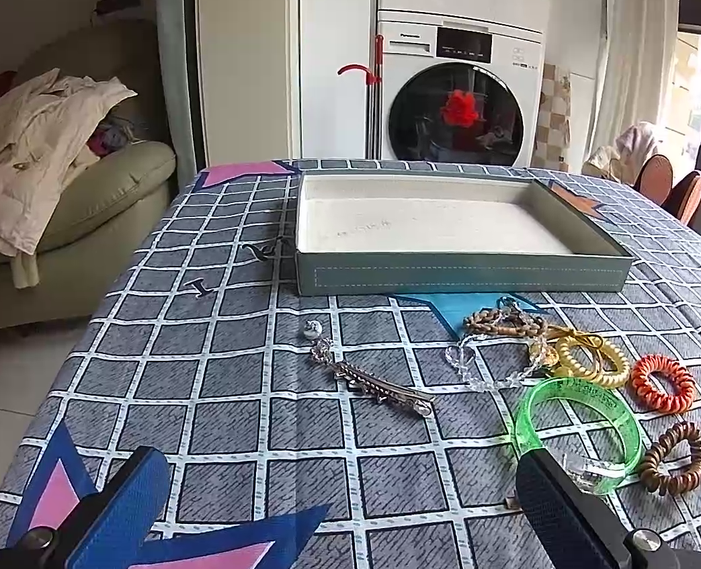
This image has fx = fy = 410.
> From where the camera sits, does the spot at pixel (612, 109) lie nearer than the spot at pixel (383, 508)? Yes or no?
No
> Check whether the camera can see a grey-green tray. Yes or no?
Yes
> Check which of the spot at pixel (350, 114) and the silver clip is farther from the camera. Tell me briefly.
The spot at pixel (350, 114), I'd say.
> Quick one: depth of the spot at pixel (378, 60)? Tell me briefly.
About 1.156 metres from the camera.
